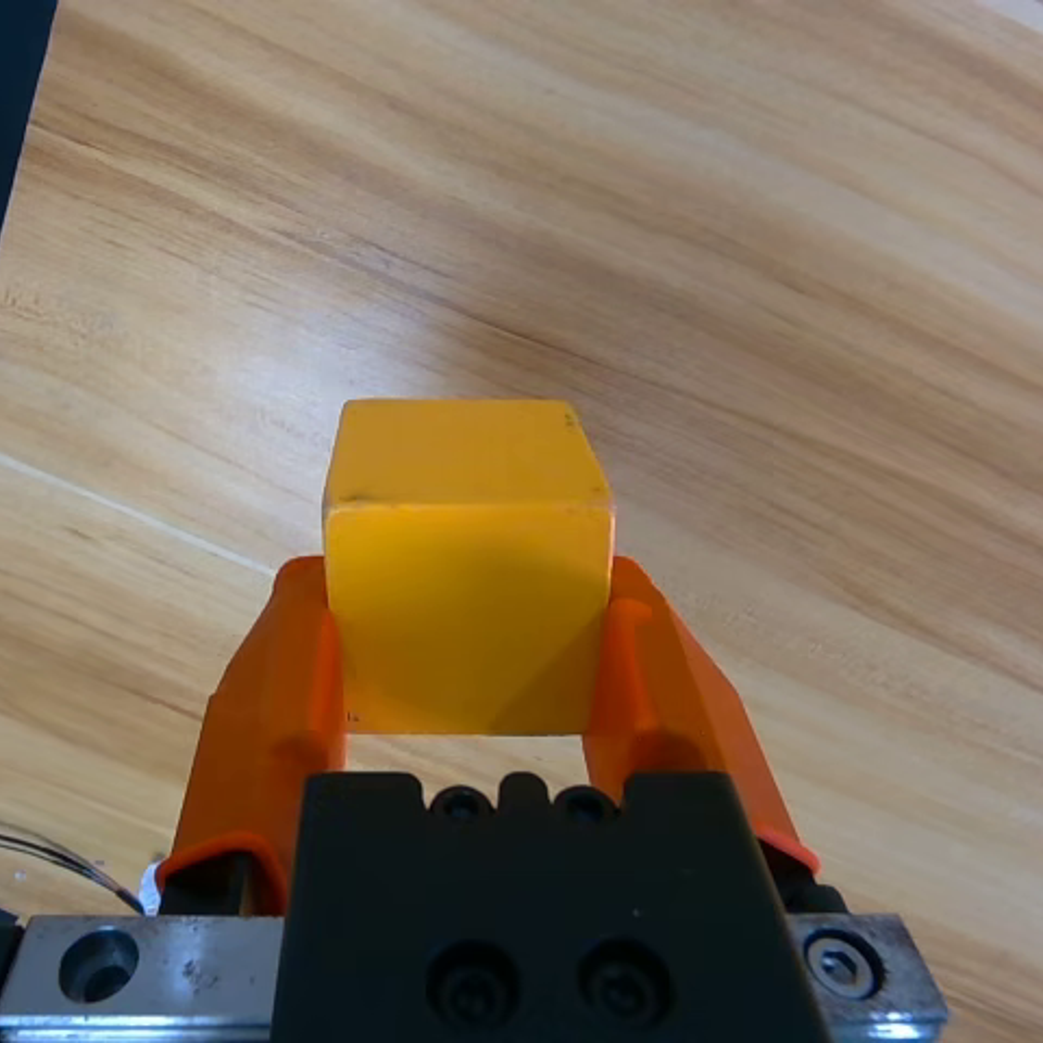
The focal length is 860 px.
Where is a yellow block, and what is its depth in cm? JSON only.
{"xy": [466, 509], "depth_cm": 11.8}
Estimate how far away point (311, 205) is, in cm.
23.3
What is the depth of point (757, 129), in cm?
21.9
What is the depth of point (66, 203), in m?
0.238
